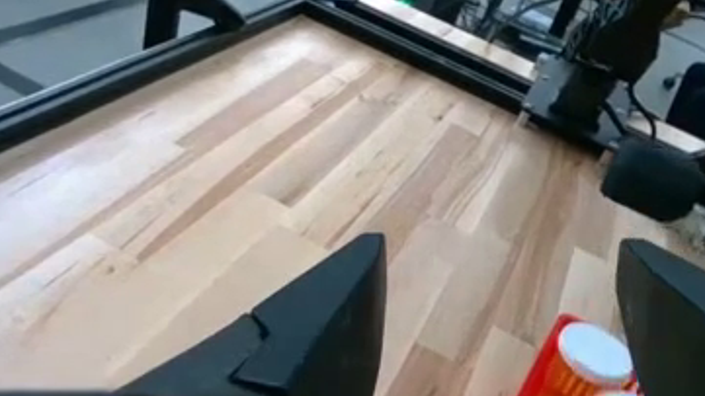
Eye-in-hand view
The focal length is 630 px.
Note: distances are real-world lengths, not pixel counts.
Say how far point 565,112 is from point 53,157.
20.2 in
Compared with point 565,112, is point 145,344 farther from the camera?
no
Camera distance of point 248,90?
24.9 in
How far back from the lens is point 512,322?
18.4 in
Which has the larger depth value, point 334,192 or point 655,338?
point 334,192
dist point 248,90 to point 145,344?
12.1 in
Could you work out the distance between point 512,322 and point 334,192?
7.2 in
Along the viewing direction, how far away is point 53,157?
19.4 in
